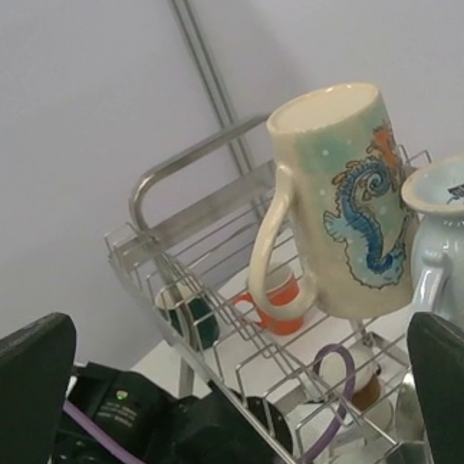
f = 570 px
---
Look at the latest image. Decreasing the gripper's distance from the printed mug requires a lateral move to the right.
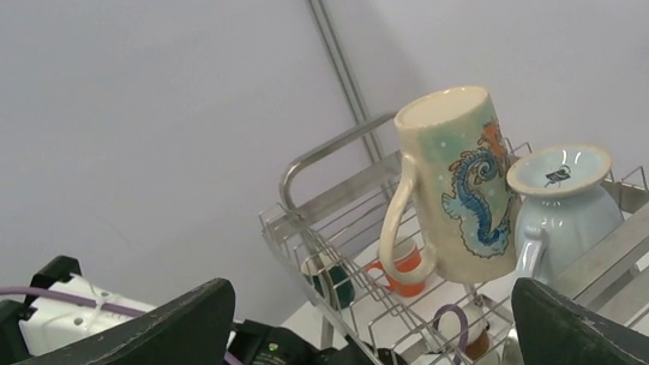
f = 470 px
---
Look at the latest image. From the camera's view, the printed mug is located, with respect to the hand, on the right.
